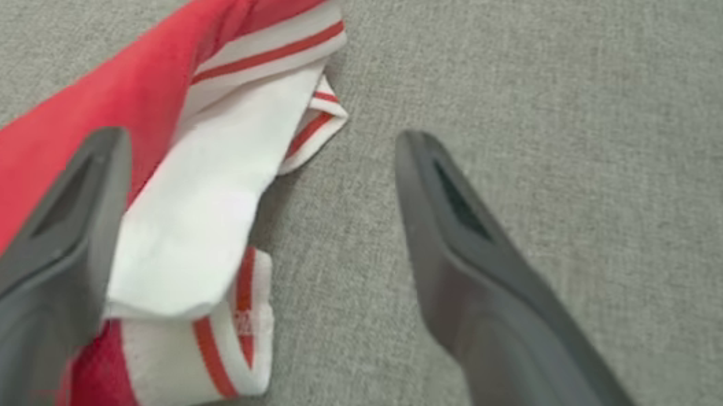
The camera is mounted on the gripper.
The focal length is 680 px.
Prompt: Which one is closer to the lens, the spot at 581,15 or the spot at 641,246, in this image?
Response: The spot at 641,246.

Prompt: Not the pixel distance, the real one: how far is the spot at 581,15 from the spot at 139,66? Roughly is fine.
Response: 6 inches or so.

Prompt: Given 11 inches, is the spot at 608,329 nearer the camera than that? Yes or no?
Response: yes

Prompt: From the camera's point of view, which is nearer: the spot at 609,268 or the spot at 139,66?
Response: The spot at 139,66, by the look of it.

